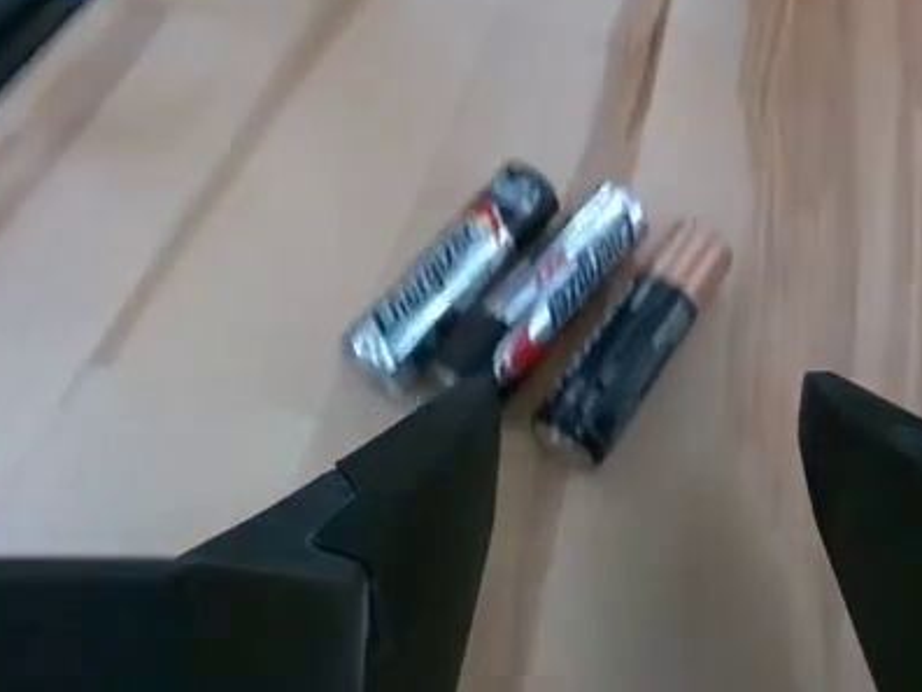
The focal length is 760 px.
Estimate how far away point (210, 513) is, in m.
0.119
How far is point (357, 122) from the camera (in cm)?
16.8
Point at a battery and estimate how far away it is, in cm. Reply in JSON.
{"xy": [392, 341], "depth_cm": 12.4}
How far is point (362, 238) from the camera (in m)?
0.150
